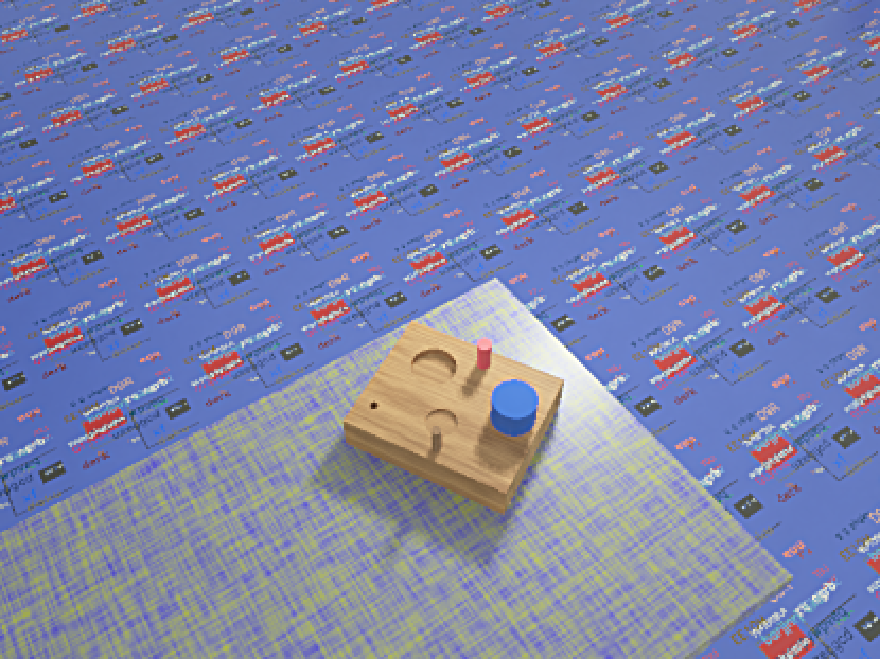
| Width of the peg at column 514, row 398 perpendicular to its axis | 2.0 in |
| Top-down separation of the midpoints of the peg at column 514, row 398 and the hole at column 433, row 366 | 4.4 in |
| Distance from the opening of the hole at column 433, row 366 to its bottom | 0.4 in |
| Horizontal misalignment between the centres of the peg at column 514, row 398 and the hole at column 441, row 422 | 3.1 in |
